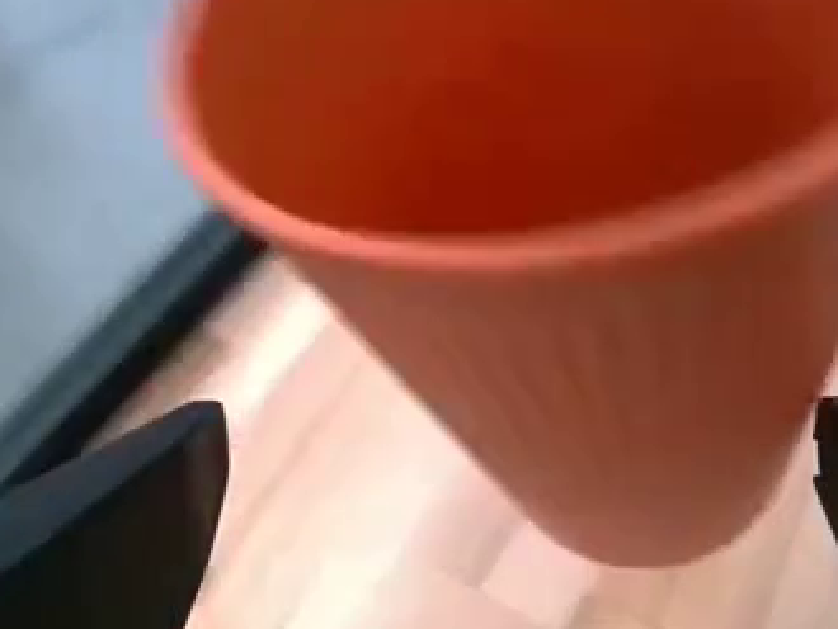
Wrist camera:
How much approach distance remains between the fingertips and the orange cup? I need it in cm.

3.9

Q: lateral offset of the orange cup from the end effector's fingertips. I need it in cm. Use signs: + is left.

-0.9

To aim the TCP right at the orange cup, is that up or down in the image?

up

